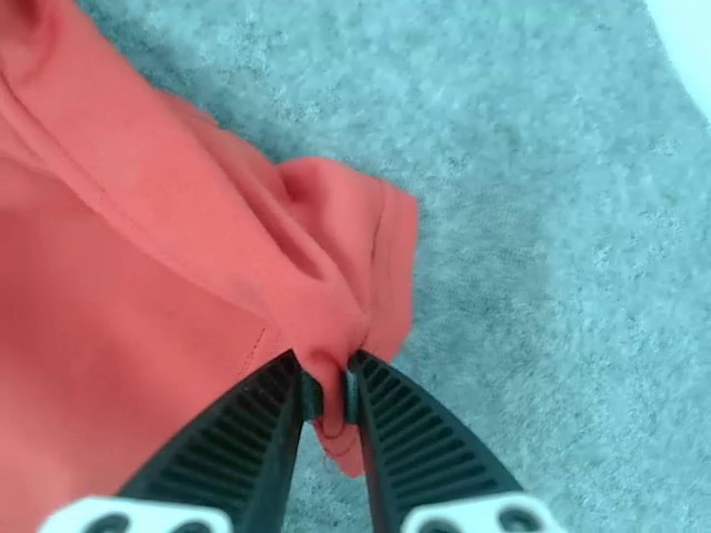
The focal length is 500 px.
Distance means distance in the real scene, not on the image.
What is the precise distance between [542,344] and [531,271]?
0.116ft

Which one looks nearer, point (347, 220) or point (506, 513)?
point (506, 513)

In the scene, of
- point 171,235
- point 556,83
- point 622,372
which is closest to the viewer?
point 171,235

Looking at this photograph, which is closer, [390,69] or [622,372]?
[390,69]

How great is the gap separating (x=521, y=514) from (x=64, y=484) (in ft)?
0.460

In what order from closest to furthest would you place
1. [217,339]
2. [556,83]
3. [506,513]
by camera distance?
[506,513] < [217,339] < [556,83]

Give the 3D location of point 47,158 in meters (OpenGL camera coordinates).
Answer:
(-0.086, 0.029, -0.135)

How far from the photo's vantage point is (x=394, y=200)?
0.580 feet

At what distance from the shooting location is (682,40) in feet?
0.780

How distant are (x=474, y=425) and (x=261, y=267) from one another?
132 millimetres

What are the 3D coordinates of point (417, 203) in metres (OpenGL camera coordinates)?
(0.020, 0.025, -0.194)

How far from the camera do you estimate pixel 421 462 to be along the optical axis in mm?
89

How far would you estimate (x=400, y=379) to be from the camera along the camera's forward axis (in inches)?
4.52

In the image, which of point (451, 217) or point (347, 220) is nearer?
point (347, 220)

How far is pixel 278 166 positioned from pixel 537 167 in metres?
0.115

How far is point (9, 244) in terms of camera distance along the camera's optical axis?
143 millimetres

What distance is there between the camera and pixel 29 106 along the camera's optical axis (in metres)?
0.132

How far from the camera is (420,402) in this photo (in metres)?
0.106

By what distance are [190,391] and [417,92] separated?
0.135 meters

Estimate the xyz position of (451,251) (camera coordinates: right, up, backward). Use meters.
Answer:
(0.035, 0.006, -0.207)

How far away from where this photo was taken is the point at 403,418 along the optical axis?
10.1 cm

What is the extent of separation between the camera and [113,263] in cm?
15.2

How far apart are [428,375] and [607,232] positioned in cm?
11.1
